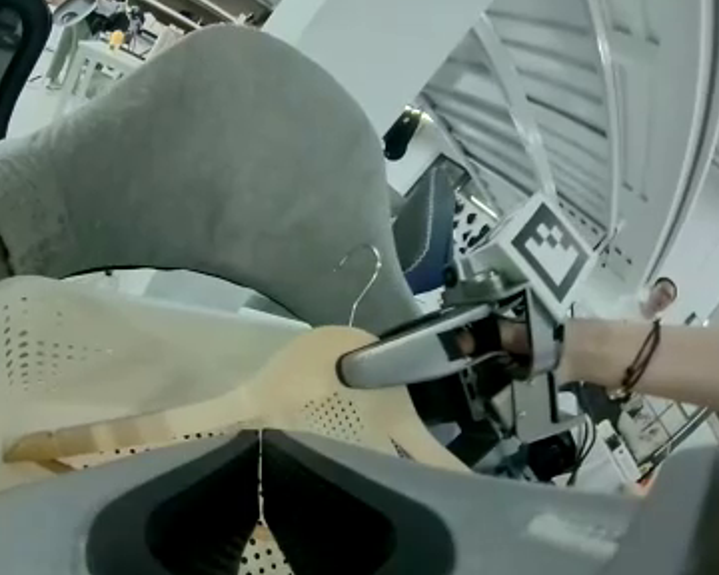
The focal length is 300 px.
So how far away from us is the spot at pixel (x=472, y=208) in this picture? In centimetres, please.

623.8

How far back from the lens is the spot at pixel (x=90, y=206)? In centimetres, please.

15.6

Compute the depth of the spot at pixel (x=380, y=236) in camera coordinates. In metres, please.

0.383

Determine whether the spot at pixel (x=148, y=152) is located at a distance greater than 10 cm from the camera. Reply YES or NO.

YES

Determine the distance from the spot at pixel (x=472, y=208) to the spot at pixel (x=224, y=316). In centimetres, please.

669.0

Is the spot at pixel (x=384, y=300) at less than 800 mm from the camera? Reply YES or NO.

YES

